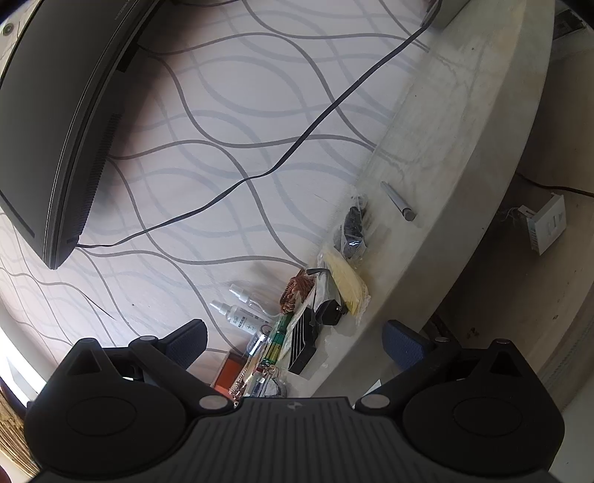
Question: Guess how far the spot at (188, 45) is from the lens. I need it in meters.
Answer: ~0.423 m

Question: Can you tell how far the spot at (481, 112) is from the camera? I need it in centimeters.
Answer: ~12.5 cm

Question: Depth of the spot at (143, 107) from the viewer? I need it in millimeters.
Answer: ~470 mm

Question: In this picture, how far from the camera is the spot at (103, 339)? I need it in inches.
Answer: ~26.2 in

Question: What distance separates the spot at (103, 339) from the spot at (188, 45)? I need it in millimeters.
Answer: ~821 mm

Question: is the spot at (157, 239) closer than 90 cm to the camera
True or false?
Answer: True

